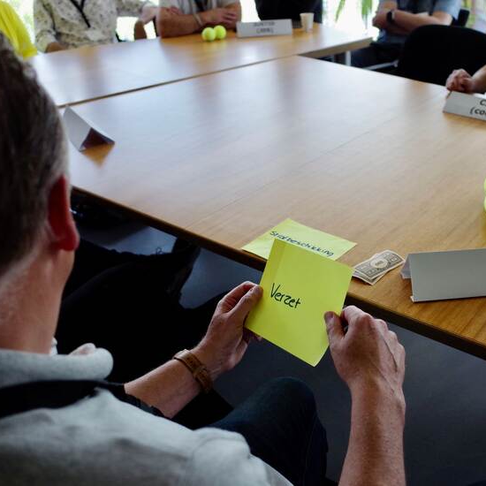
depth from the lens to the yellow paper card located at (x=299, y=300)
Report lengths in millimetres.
about 1165 mm

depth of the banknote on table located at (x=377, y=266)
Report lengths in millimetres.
about 1242 mm

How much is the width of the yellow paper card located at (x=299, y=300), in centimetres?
about 12.6 cm

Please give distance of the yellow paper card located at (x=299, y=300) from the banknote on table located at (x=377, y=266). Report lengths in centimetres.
about 16.0 cm

